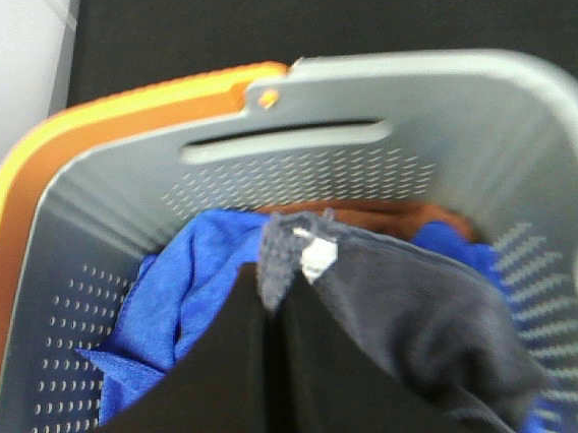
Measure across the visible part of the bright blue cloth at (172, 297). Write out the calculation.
Real size ≈ 13.8 cm
Endpoints: (101, 394), (236, 211)
Size in pixels = √((236 - 101)² + (394 - 211)²) = 227 px
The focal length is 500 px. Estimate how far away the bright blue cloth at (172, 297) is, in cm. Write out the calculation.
Distance from the camera = focal length × real size / size in pixels = 500 × 13.8 / 227 = 30.4 cm
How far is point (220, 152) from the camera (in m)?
0.288
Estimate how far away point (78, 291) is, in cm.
28.4
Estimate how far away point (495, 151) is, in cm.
25.5
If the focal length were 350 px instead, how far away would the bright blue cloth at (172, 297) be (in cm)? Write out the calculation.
Distance from the camera = focal length × real size / size in pixels = 350 × 13.8 / 227 = 21.3 cm
